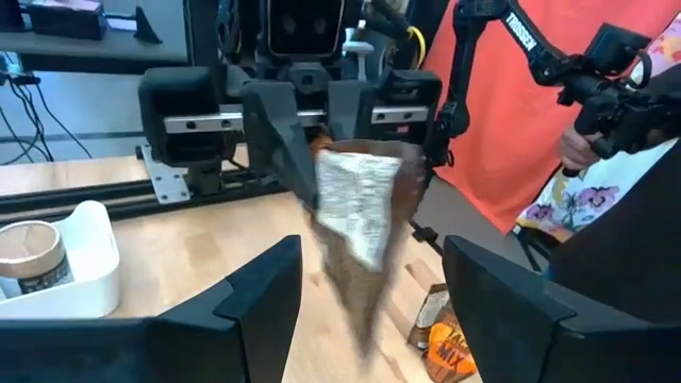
Can you tell how far pixel (55, 66) is from the camera?
Answer: 677 mm.
Can you tell how far pixel (211, 362) is from the camera?
Answer: 49 mm.
Can you tell how far pixel (85, 44) is from the camera?
Answer: 702 mm.
Can you tell how far pixel (471, 166) is from the camera?
Answer: 2270 mm.
Can you tell how far pixel (162, 176) is from the camera?
Answer: 612 mm.
Can you tell how far pixel (510, 349) is from the camera?
Answer: 73 mm.
